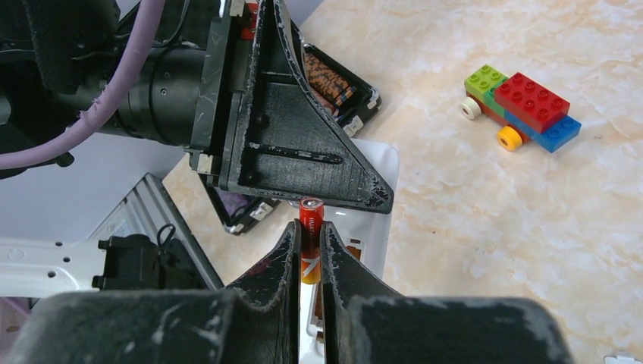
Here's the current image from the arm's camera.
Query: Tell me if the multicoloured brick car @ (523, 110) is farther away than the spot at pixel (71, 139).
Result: Yep.
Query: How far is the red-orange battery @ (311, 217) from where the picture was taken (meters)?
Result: 0.135 m.
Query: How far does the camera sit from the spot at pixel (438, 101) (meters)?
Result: 0.452 m, roughly.
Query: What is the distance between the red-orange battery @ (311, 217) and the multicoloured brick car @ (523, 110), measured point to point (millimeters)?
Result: Roughly 296 mm.
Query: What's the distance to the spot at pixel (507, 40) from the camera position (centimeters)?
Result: It's about 44.4 cm away.
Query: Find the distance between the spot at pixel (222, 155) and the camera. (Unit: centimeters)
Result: The spot at pixel (222, 155) sits about 16.4 cm away.
